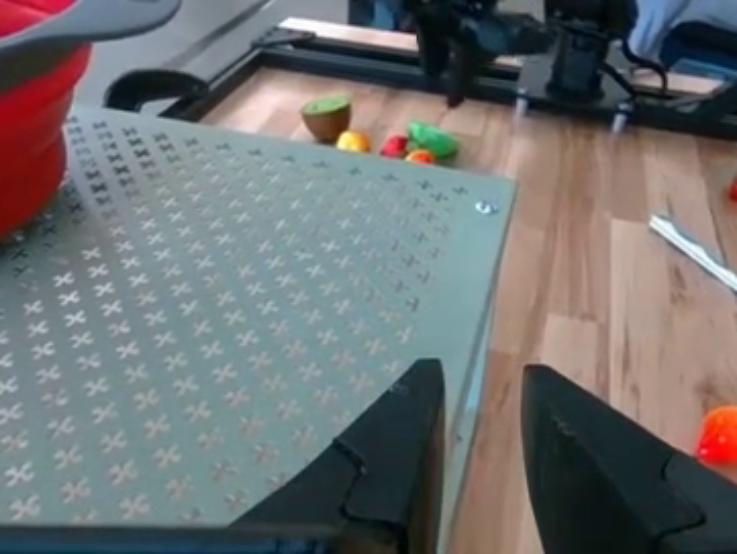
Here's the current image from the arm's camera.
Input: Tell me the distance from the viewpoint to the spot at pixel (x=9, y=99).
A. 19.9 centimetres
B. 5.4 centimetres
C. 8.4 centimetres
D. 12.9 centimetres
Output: A
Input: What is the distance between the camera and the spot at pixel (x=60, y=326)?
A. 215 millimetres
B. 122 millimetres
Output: A
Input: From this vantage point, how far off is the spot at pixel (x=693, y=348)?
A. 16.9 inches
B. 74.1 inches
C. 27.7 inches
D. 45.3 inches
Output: A
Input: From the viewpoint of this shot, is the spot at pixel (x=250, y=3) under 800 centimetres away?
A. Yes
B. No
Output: A
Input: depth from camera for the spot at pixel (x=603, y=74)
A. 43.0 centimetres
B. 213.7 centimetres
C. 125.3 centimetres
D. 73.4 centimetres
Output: D
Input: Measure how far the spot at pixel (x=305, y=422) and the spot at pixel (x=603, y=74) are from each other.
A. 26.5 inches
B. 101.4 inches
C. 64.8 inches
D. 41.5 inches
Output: A
